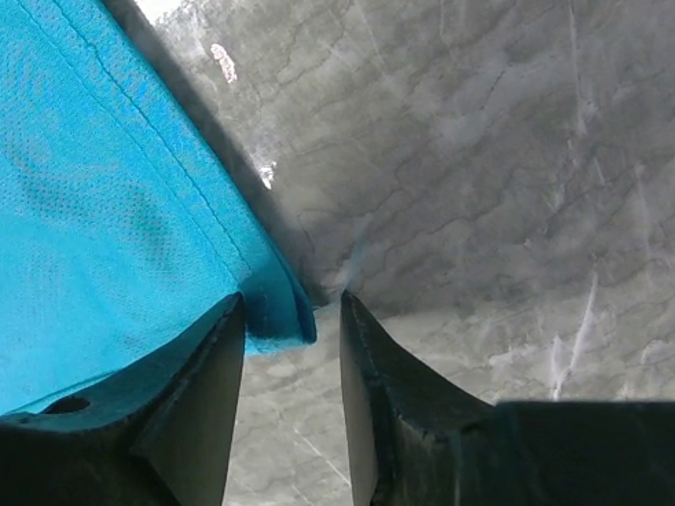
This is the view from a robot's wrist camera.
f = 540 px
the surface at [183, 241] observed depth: 5.6 in
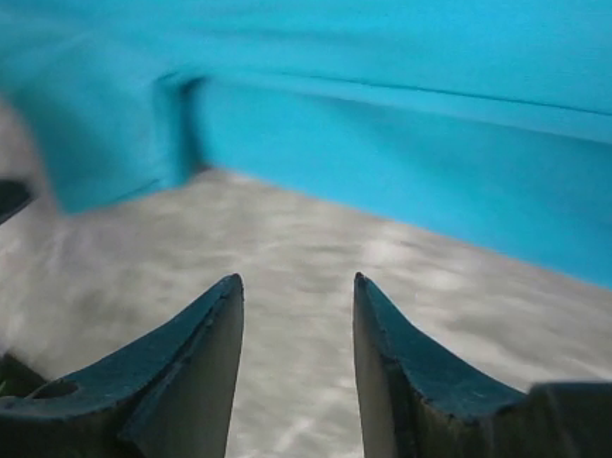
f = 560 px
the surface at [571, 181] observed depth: 6.9 in
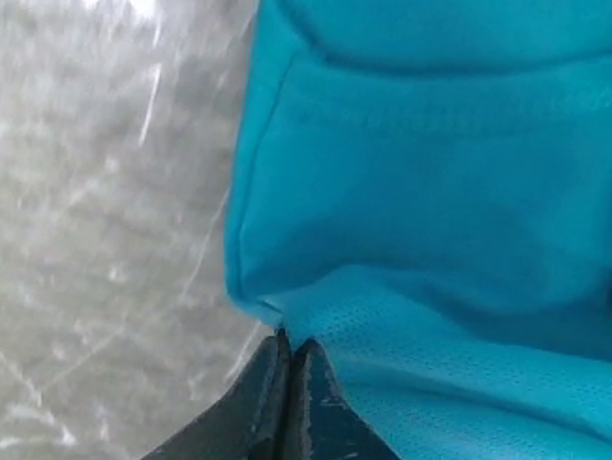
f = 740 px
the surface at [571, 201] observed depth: 7.2 in
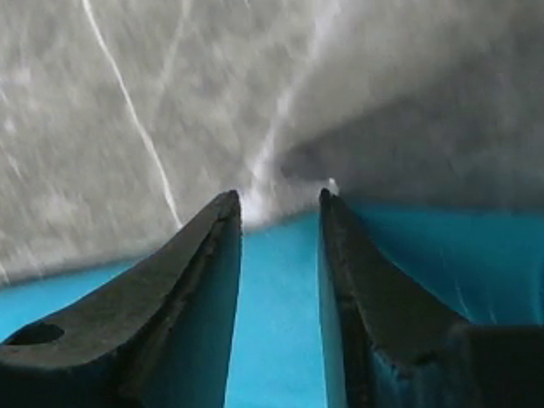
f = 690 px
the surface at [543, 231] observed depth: 4.8 in
